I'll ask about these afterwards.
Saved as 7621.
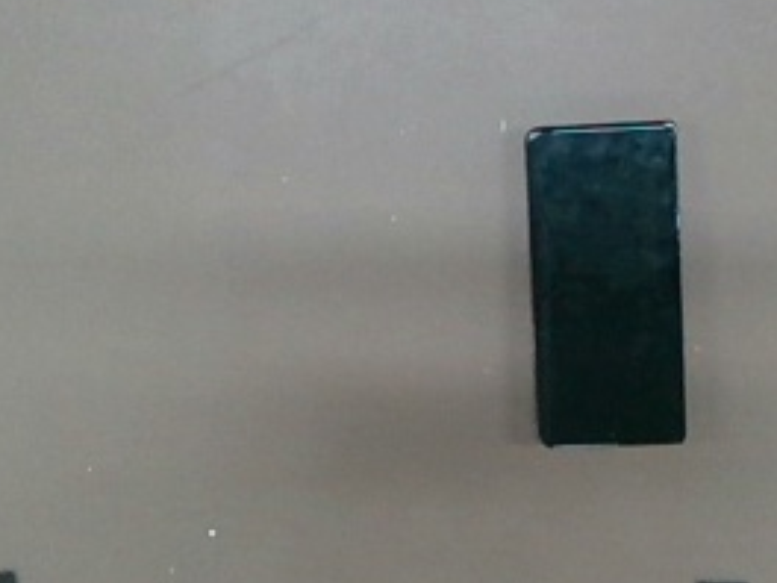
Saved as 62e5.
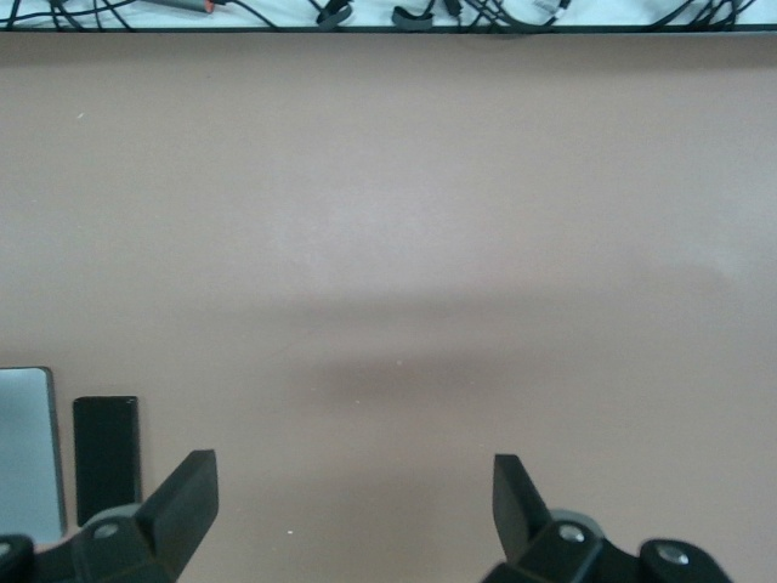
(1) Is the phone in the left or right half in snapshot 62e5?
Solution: left
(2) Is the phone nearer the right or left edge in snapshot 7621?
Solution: right
